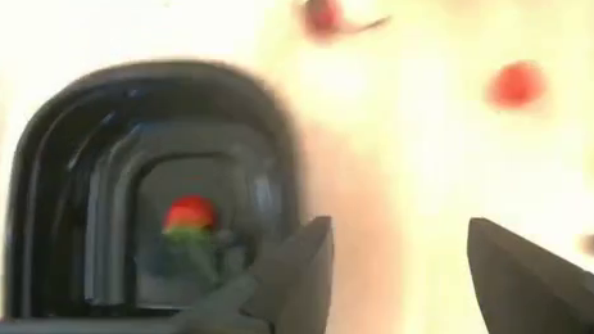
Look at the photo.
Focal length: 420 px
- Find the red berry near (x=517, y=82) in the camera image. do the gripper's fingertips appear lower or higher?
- Lower
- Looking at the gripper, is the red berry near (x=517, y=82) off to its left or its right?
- Right
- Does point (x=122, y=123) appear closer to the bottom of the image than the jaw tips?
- No
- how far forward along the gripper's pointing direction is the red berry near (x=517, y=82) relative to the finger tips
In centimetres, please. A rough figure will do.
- 16 centimetres
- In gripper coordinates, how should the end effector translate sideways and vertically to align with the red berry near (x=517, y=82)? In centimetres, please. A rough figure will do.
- Right: 9 centimetres, up: 2 centimetres
